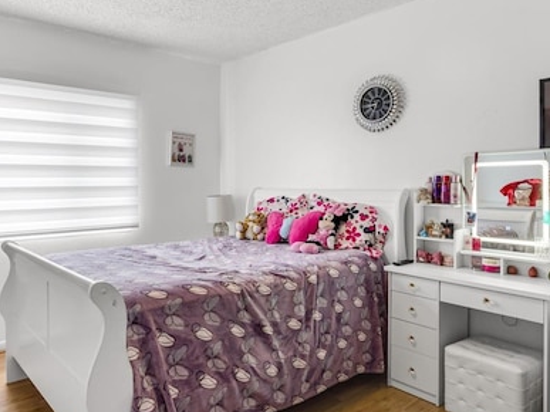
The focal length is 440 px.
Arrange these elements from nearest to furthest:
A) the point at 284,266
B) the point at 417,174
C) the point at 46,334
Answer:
the point at 46,334 < the point at 284,266 < the point at 417,174

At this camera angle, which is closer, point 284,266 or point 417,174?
point 284,266

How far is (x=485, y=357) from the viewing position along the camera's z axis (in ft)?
8.10

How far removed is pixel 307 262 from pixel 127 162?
2.04 metres

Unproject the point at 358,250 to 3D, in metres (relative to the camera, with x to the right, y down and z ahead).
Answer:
(0.55, 0.30, 3.10)

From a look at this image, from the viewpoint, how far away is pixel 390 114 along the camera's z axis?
10.8ft

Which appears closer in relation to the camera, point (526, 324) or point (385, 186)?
point (526, 324)

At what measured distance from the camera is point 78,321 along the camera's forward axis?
181 centimetres

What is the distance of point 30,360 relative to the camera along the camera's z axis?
2.31m

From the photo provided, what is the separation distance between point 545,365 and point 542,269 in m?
0.58

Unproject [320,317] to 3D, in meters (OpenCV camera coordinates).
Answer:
(0.24, 0.62, 2.54)

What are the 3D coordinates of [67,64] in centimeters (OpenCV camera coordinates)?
(-172, -117, 335)

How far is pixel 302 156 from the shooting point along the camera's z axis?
392 centimetres

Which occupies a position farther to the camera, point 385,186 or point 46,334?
point 385,186

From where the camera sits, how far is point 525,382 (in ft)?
7.66

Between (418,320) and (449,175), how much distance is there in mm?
950

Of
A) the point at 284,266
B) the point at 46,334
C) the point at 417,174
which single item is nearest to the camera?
the point at 46,334

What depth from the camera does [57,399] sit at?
200cm

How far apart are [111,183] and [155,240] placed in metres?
0.72

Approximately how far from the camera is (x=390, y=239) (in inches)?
125

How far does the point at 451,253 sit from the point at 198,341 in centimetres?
184

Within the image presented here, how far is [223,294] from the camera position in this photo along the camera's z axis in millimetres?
2072

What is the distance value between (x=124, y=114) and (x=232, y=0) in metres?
1.47
